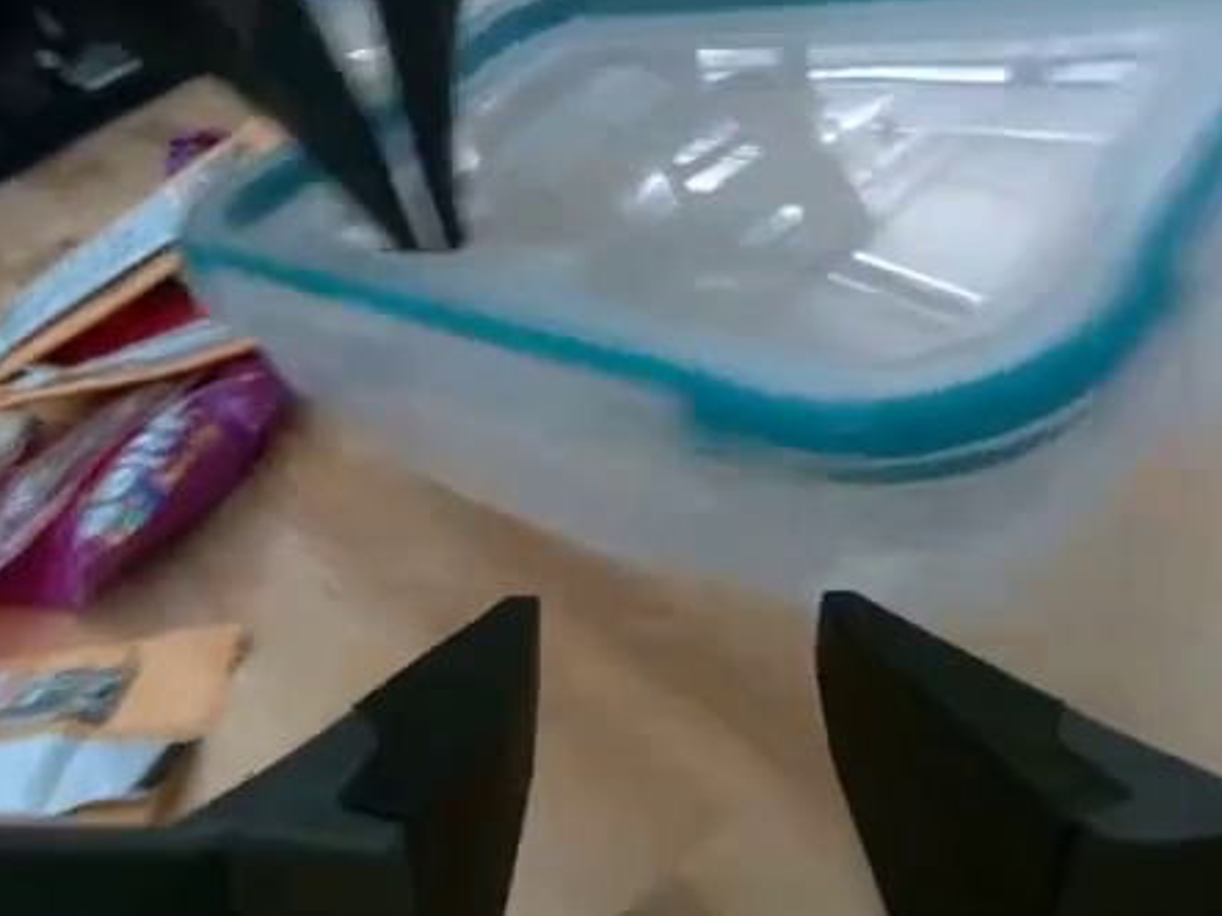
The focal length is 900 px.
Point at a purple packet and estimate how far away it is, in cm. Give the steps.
Position in the image: (180, 464)
Opposite edges: (104, 464), (176, 536)
Apparent span = sqrt((176 - 104)**2 + (536 - 464)**2) = 102 px
True span ~ 2.5 cm
Depth = focal length * true span / apparent span = 900 * 2.5 / 102 = 22.1 cm
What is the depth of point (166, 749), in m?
0.162
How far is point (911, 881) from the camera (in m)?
0.082
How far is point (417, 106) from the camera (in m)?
0.135
